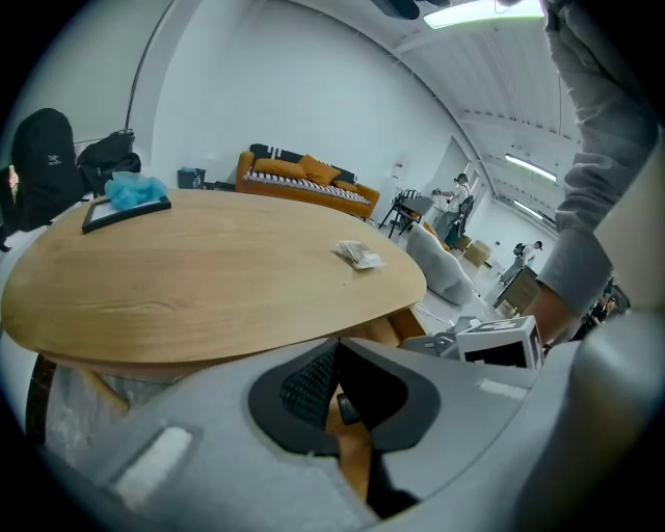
- Of point (381, 310) and the small crumpled packet seen at (358, 255), which has the smaller depth?
- Point (381, 310)
- Of the two, point (475, 208) and the counter seen at (209, 282), which is closest to the camera?
- The counter seen at (209, 282)
- Using depth, how far is the counter seen at (209, 282) from the small crumpled packet seen at (358, 255), in inches?
- Approximately 10.0 in
- What's the straight distance from point (461, 242) over to point (339, 227), in inches?
- Approximately 214.7 in
- Give me the depth of point (211, 165). Give it in inches.
- Approximately 58.5 in
